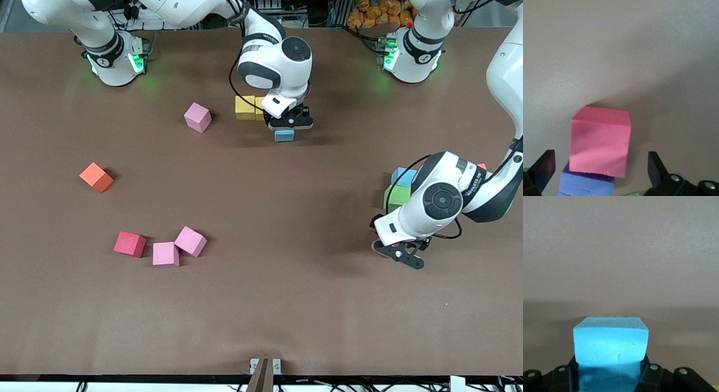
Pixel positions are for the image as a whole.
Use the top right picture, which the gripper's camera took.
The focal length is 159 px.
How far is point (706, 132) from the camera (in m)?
0.213
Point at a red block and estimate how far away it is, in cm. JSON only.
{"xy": [600, 141], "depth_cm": 16.1}
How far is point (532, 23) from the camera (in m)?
0.200
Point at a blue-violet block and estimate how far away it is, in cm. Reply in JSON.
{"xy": [588, 186], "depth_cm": 17.3}
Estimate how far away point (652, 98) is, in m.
0.209
